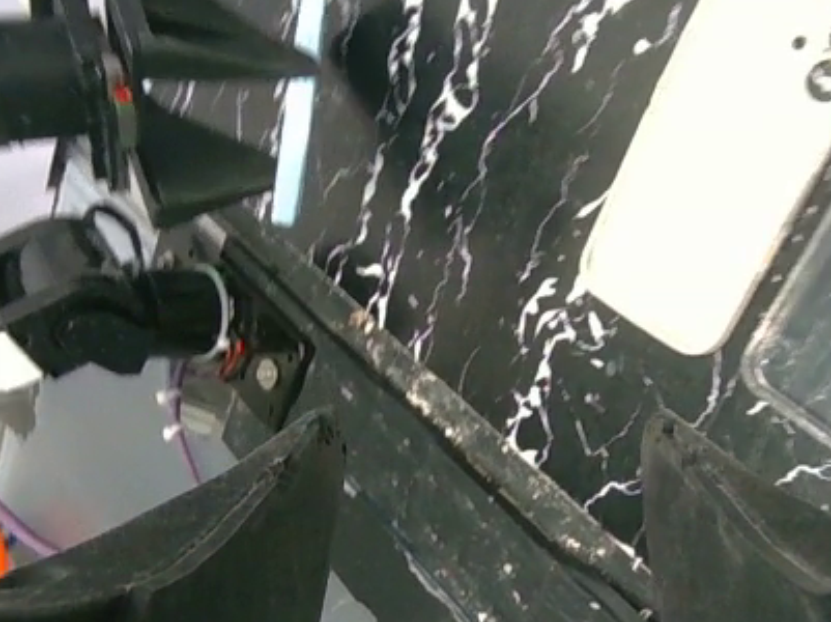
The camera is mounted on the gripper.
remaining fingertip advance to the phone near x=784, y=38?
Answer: Roughly 206 millimeters
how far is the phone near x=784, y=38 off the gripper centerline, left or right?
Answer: Right 112 millimeters
